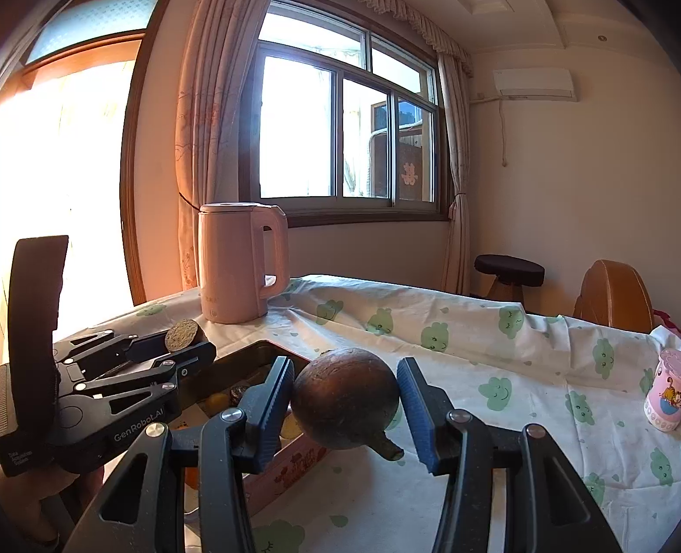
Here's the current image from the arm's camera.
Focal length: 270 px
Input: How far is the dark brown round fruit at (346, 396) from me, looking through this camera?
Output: ~9.5 centimeters
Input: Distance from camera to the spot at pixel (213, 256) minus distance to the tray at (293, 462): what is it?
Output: ~27.5 centimeters
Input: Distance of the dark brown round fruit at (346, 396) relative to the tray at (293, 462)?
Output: ~12.3 centimeters
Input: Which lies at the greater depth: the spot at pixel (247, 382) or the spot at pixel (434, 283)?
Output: The spot at pixel (434, 283)
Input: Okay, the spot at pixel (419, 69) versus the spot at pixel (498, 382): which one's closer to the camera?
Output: The spot at pixel (498, 382)
